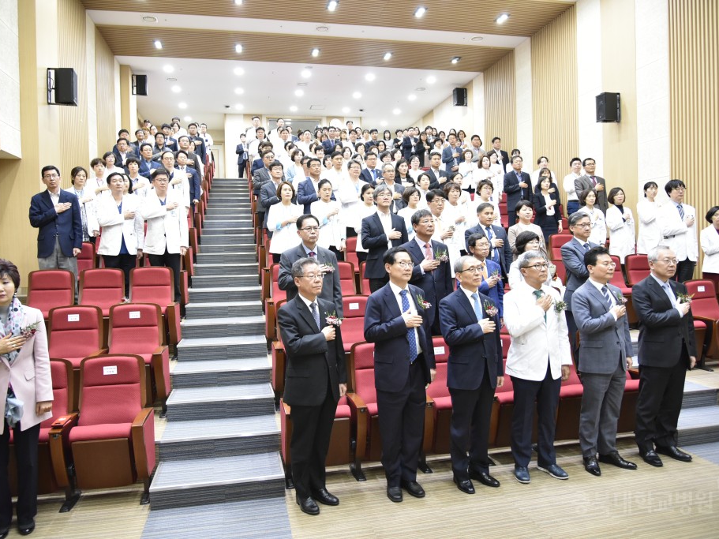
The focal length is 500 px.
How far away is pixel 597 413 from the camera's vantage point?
306 cm

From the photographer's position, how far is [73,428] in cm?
271

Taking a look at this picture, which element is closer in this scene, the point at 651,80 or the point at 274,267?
the point at 274,267

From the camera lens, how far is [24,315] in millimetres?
2485

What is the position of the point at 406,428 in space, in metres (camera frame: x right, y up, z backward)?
(0.26, -0.88, -2.75)

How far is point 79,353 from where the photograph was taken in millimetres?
3478

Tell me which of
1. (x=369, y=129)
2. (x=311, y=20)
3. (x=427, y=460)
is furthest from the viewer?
(x=369, y=129)

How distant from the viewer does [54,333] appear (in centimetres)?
349

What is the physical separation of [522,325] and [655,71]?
5.26 metres

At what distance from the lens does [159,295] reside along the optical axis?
14.1ft

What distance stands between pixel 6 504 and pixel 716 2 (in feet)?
25.1

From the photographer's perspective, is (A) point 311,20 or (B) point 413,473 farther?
(A) point 311,20

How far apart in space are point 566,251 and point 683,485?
161cm

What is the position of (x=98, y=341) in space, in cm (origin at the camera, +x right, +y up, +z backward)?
(-186, -51, -353)

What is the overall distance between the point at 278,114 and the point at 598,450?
13.7 m

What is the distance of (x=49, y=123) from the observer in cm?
576

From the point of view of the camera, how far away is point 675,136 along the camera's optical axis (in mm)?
6044

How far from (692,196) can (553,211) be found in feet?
4.91

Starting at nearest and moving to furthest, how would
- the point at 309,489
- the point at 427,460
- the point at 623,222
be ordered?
the point at 309,489
the point at 427,460
the point at 623,222

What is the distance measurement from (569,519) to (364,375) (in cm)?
136

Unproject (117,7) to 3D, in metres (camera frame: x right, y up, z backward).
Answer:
(-3.70, 4.02, -7.61)

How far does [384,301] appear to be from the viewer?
2.71m

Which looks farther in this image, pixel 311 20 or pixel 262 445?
pixel 311 20
